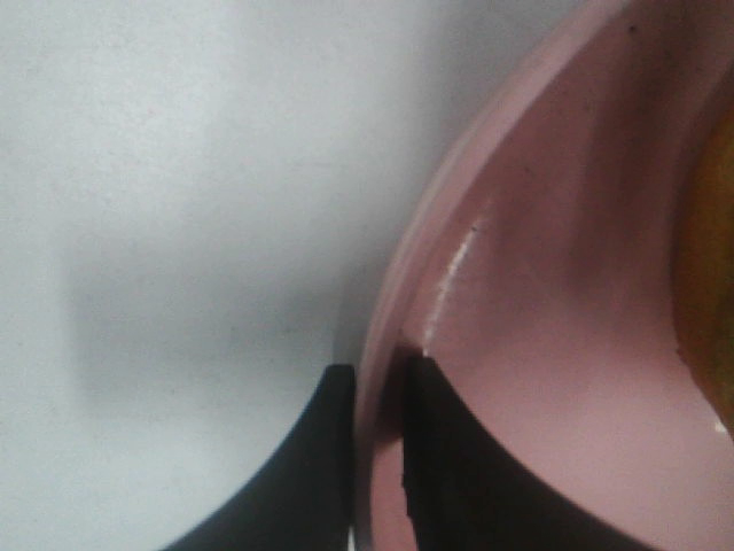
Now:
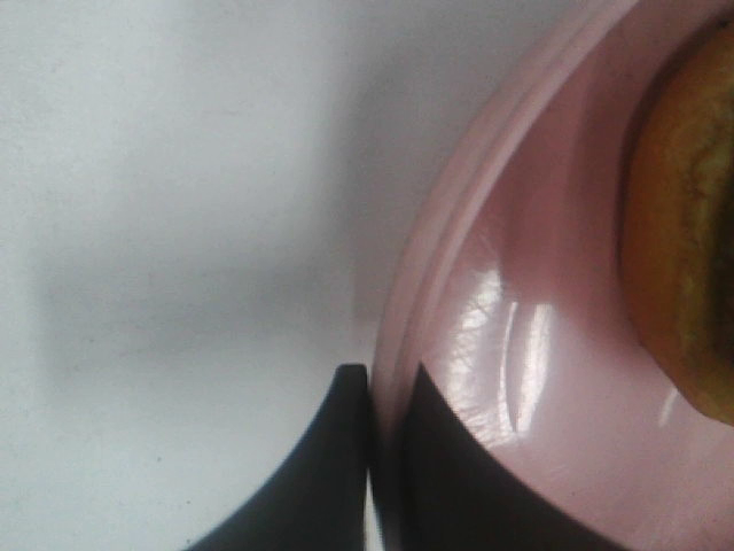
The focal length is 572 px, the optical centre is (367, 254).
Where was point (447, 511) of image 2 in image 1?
on the gripper
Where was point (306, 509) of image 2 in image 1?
on the gripper
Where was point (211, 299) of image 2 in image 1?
[285, 363]
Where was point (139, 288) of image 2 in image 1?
[209, 350]
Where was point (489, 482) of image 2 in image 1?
on the gripper
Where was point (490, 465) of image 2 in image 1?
on the gripper
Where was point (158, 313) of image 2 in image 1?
[229, 377]
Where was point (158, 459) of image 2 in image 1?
hidden
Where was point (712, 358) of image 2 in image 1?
out of view
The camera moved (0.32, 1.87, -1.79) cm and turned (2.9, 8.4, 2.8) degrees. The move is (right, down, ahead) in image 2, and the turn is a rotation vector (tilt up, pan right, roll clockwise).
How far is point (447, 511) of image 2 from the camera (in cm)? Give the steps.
In image 1: it moves with the camera, so can't triangulate
Depth ~ 6.8 cm
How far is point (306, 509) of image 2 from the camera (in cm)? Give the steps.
In image 1: it moves with the camera, so can't triangulate
Depth ~ 6.6 cm
